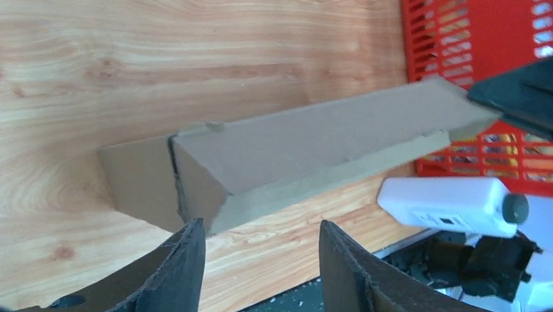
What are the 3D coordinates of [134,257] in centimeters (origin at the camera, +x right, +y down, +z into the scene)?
(-13.8, 9.8, 36.2)

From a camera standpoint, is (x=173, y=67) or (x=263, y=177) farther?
(x=173, y=67)

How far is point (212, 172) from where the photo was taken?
0.177 meters

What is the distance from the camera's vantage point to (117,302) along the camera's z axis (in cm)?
6.8

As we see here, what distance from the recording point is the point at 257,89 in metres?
0.452

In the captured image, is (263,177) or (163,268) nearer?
(163,268)

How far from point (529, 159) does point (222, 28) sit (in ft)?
1.302

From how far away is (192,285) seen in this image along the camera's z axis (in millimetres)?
115

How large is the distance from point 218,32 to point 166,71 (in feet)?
0.254

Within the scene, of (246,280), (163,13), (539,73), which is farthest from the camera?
(246,280)

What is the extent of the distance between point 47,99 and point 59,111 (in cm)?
1.3

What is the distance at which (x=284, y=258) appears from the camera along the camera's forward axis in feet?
1.521

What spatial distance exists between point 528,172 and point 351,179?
364 millimetres

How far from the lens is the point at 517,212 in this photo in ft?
1.417

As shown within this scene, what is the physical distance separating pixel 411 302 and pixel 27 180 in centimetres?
33.7

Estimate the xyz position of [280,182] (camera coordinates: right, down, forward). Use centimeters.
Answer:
(0.2, 1.3, 18.1)

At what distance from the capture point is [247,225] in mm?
436

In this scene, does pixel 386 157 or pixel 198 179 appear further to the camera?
pixel 386 157

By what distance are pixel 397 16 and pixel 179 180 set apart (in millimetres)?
518

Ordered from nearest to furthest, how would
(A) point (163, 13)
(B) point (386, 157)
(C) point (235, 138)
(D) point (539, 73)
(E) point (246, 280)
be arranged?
(C) point (235, 138)
(B) point (386, 157)
(D) point (539, 73)
(A) point (163, 13)
(E) point (246, 280)

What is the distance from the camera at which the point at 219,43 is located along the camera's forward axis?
427 millimetres

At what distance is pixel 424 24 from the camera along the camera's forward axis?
1.885ft

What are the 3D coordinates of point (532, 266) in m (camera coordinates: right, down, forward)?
(0.325, 0.140, 0.485)
